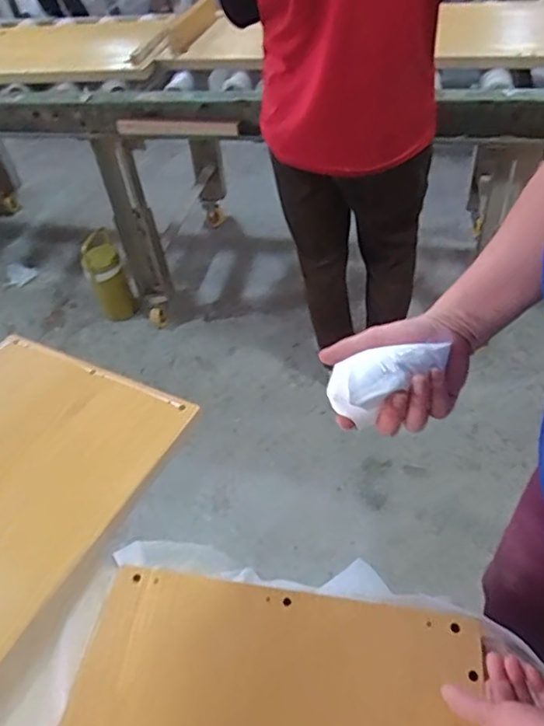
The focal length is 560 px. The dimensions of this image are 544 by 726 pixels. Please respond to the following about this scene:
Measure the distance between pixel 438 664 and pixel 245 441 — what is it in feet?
3.377

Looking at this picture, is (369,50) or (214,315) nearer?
(369,50)

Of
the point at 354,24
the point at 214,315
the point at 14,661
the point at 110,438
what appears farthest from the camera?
the point at 214,315

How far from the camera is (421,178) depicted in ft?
4.229

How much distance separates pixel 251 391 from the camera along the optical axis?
1666 mm

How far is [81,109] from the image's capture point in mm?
1414

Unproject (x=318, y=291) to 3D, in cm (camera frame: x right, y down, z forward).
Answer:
(11.5, -17.9, 140.1)

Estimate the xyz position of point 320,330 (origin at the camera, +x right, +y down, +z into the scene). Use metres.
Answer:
(0.127, -0.085, 1.475)

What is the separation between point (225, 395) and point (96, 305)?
636 mm

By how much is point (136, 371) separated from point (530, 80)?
4.276 feet

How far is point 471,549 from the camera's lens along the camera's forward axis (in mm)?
1253

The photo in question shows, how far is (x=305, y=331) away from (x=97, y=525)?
3.778 ft

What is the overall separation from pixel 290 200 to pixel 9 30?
3.757 ft

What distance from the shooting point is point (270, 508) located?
1.390 m

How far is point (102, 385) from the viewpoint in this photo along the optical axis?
86.1 centimetres

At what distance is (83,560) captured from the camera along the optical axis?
0.680 meters

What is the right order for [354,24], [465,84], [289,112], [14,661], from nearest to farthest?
[14,661]
[354,24]
[289,112]
[465,84]

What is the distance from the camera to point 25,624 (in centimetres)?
63.0

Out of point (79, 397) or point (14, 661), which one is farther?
point (79, 397)

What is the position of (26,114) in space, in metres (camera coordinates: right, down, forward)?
(-0.640, -0.648, 1.467)

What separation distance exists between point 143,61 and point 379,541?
132.2 cm

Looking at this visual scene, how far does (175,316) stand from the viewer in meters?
1.906

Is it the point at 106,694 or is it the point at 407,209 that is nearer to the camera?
the point at 106,694
